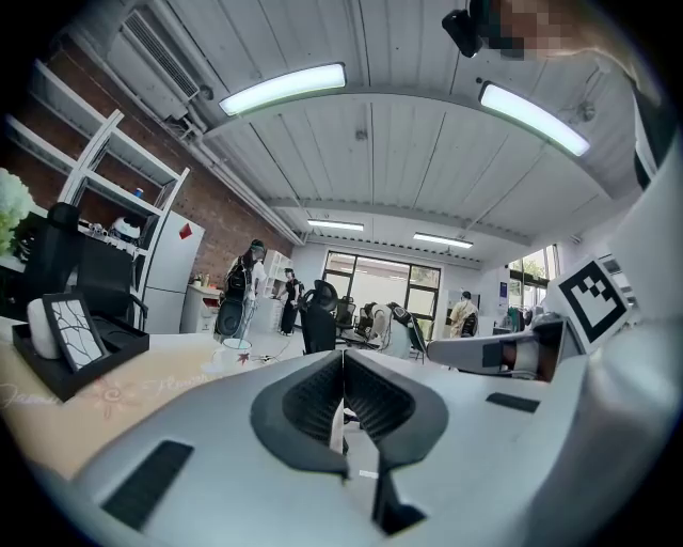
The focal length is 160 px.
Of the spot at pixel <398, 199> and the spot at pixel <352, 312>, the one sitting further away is the spot at pixel <352, 312>.
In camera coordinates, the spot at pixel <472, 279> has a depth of 383 cm.
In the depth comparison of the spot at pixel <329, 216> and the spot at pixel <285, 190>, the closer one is the spot at pixel <285, 190>.
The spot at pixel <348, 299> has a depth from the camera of 431 cm.
